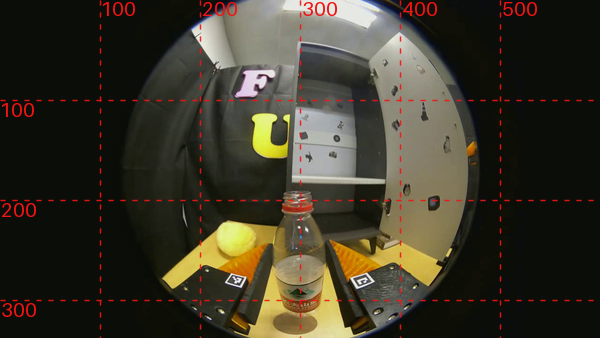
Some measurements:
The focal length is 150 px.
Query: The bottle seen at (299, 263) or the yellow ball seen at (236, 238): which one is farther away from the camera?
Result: The yellow ball.
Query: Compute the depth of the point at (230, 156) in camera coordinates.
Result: 32.3 inches.
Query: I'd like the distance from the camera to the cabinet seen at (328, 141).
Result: 28.1 inches.
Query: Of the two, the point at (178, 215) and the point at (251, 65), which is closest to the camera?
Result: The point at (178, 215).
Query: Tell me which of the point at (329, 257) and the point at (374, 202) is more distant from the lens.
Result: The point at (374, 202).
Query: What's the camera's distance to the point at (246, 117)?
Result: 34.0 inches.
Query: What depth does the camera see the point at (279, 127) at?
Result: 34.2 inches.
